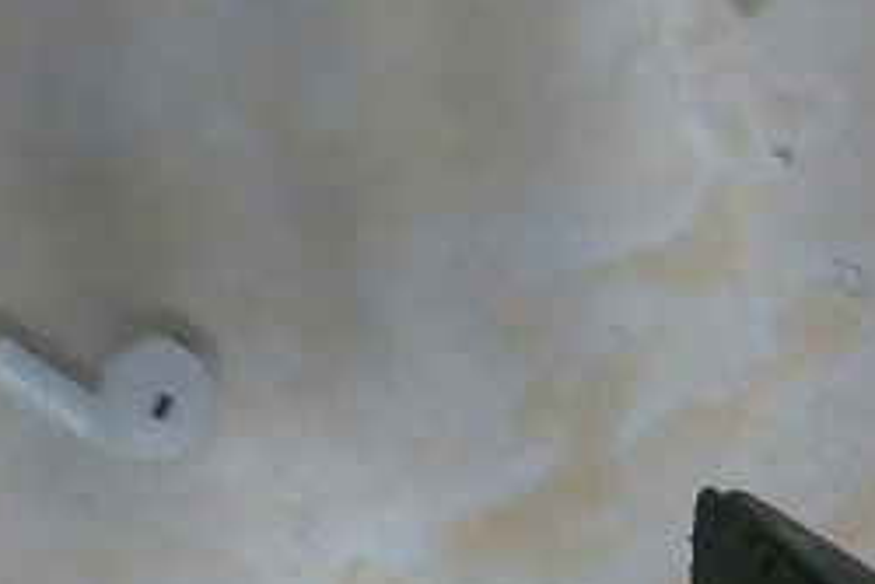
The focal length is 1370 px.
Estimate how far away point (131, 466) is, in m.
0.198
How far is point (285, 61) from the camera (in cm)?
18.3
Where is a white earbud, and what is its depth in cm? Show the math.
Position in the image: (148, 407)
Endpoints: (14, 395), (210, 399)
Apparent size = √((210 − 14)² + (399 − 395)²) = 196 px
Physical size ≈ 2.7 cm
Depth = focal length × physical size / apparent size = 1370 × 2.7 / 196 = 18.9 cm
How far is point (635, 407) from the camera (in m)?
0.206
